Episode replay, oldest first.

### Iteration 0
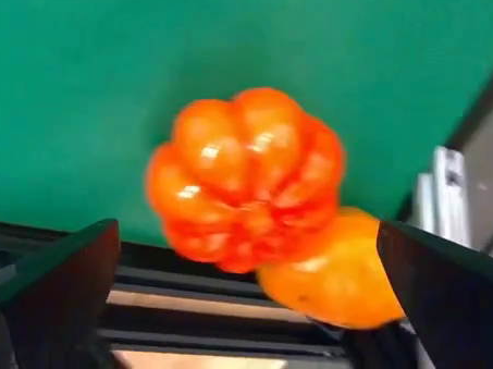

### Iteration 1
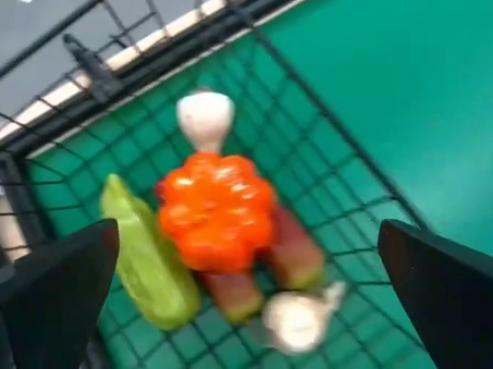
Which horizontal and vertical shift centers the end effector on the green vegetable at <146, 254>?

Move 67 mm left and 91 mm down to align with the green vegetable at <146, 254>.

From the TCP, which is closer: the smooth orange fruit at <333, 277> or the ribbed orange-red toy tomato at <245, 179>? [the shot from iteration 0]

The ribbed orange-red toy tomato sits closer.

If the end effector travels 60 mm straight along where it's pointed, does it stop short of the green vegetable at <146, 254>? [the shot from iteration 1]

Yes.

